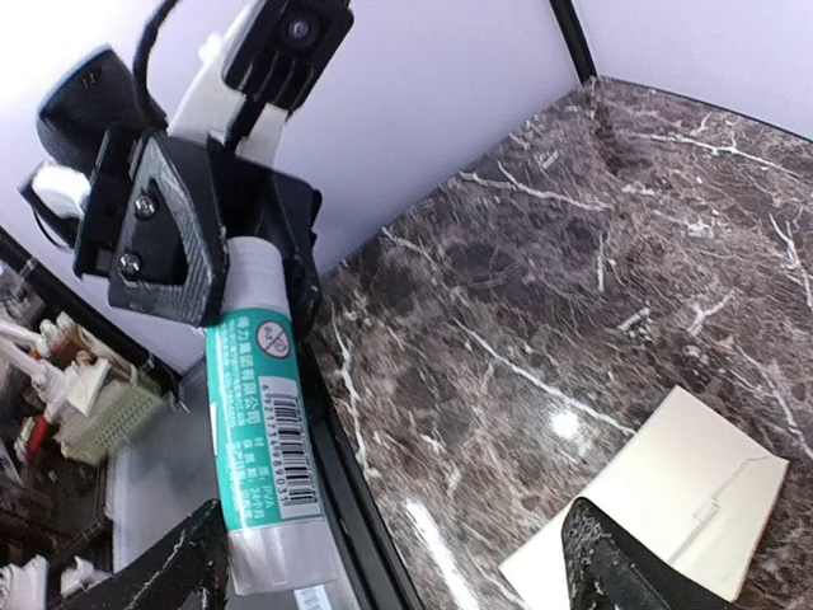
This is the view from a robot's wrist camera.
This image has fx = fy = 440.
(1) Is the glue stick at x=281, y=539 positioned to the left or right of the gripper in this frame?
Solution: left
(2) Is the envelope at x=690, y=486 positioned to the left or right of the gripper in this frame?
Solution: right
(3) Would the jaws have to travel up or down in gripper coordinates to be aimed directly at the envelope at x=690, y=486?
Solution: down
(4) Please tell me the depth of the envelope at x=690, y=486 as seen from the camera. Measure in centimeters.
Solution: 26.6 cm
